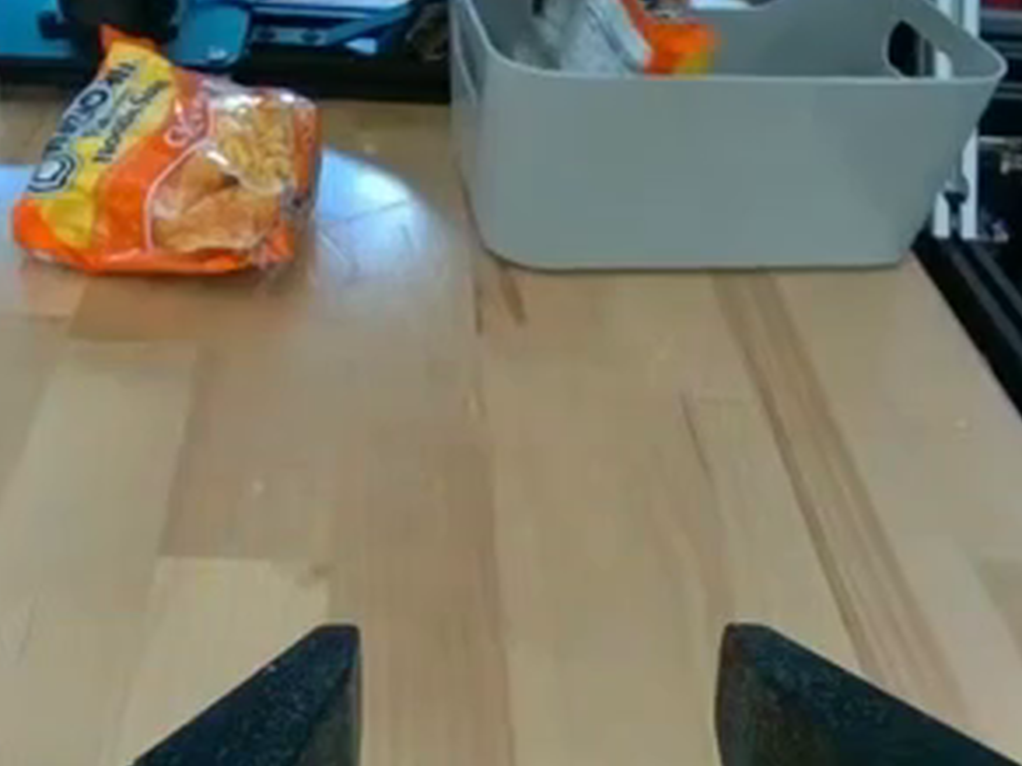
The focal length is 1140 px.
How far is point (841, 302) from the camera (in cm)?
43.8
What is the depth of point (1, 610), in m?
0.294
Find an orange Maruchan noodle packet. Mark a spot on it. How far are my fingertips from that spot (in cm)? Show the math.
Where the fingertips would meet: at (535, 668), depth ≈ 11.0 cm
Orange Maruchan noodle packet: at (176, 180), depth ≈ 40.1 cm
Forward = object depth - fingertip depth = 40.1 - 11.0 = 29.1 cm
Right of the fingertips ≈ -10.0 cm
Down from the fingertips ≈ -12.2 cm
Straight-line distance = √(forward² + right² + down²) = √(29.1² + (-10.0)² + (-12.2)²) = 33.1 cm
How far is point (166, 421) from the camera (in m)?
0.354
